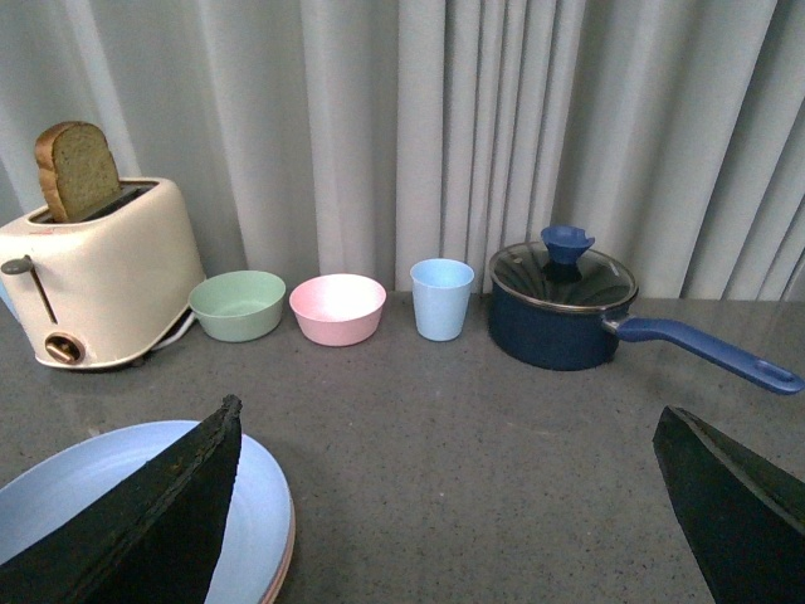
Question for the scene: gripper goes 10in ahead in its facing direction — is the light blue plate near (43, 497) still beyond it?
No.
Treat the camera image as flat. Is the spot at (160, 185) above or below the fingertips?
Above.
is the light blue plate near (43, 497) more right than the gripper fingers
No.
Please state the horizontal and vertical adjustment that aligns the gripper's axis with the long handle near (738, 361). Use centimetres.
right 27.7, down 18.2
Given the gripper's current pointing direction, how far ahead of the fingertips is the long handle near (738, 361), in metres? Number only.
0.269
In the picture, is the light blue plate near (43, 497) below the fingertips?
Yes.
